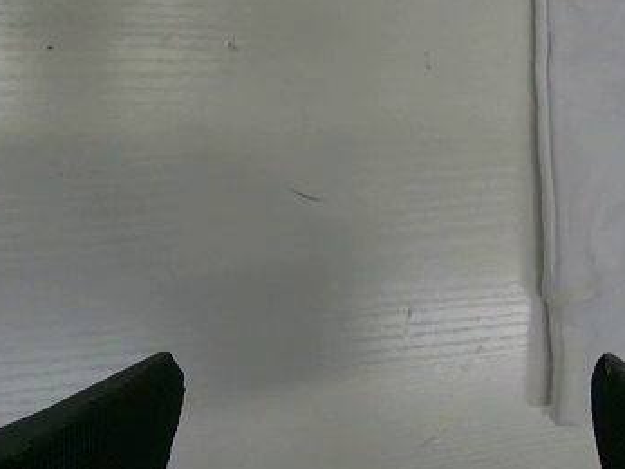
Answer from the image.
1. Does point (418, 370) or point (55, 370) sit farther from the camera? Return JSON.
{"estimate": "point (418, 370)"}
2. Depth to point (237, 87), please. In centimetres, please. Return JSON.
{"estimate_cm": 25.1}
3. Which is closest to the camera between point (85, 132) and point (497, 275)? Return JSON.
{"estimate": "point (85, 132)"}
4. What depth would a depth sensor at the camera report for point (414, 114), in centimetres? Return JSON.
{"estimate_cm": 27.2}
